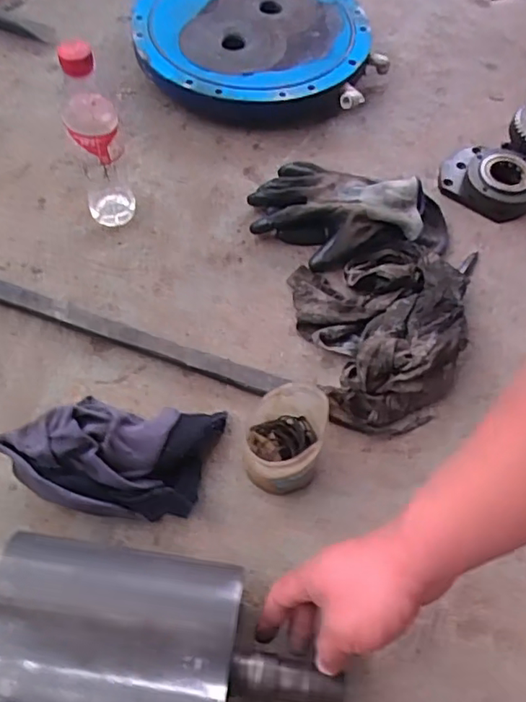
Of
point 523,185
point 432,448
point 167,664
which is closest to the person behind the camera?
point 167,664

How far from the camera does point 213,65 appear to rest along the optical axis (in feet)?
2.855

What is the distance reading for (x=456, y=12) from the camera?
1.083 meters

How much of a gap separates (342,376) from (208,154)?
0.415 m

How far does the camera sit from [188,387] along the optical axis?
632 millimetres

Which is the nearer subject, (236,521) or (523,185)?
(236,521)

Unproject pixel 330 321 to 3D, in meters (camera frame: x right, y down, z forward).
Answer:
(0.078, -0.034, 0.666)

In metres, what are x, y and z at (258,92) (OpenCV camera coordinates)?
(-0.006, -0.372, 0.832)

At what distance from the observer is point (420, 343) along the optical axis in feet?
1.941

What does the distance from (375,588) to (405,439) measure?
0.827 ft

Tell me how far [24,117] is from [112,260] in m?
0.327

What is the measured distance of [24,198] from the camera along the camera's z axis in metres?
0.771

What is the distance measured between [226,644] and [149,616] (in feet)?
0.209

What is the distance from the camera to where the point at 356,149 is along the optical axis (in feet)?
2.776

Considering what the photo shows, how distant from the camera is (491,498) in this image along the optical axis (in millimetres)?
339

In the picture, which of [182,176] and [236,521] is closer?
[236,521]

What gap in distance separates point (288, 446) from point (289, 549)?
0.099m

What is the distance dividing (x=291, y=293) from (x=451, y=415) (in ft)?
0.769

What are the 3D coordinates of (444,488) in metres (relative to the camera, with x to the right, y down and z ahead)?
(0.112, 0.085, 0.354)

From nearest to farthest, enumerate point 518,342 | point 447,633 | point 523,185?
point 447,633 < point 518,342 < point 523,185

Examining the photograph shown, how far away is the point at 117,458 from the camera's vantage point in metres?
0.537

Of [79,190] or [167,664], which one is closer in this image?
[167,664]

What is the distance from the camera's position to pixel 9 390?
627mm
